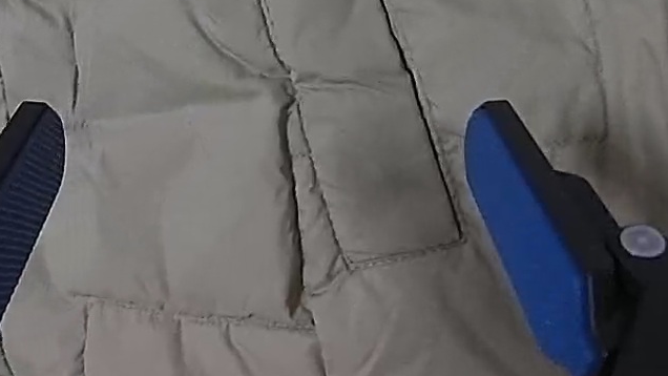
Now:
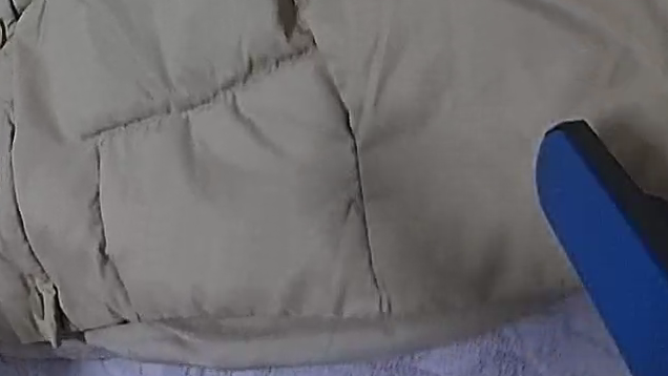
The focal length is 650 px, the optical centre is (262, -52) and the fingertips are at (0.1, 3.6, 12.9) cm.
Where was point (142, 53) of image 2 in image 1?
[144, 249]
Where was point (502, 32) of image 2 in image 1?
out of view
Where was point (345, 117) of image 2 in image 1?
out of view
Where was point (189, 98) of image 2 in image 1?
[185, 309]
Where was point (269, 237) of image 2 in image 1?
out of view
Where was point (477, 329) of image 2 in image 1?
out of view
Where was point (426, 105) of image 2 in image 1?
out of view
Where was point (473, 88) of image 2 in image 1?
out of view
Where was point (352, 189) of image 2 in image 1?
out of view
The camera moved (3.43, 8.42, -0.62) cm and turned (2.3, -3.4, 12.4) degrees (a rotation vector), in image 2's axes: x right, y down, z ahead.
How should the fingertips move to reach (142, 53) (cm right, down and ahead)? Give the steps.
In image 1: (144, 249)
Lens distortion: too large to triangulate
Estimated depth ≈ 20.0 cm
Right of the camera = (x - centre x) · depth / focal length = (142 - 262) · 20.0 / 650 = -3.7 cm
Down from the camera = (y - centre y) · depth / focal length = (53 - (-52)) · 20.0 / 650 = 3.2 cm
From the fingertips = (right, down, depth) - fingertips = (-3.7, 3.2, 20.0) - (0.1, 3.6, 12.9) = (-3.8, -0.4, 7.1) cm
Would the fingertips close on that exact spot? no
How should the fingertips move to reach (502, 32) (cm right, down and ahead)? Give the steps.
In image 1: out of view, so can't triangulate
Estimated depth ≈ 13.2 cm
Right of the camera ≈ 5.2 cm
Down from the camera ≈ 1.8 cm
From the fingertips = (right, down, depth) - fingertips = (5.2, 1.8, 13.2) - (0.1, 3.6, 12.9) = (5.1, -1.8, 0.3) cm
Would the fingertips close on that exact spot? no
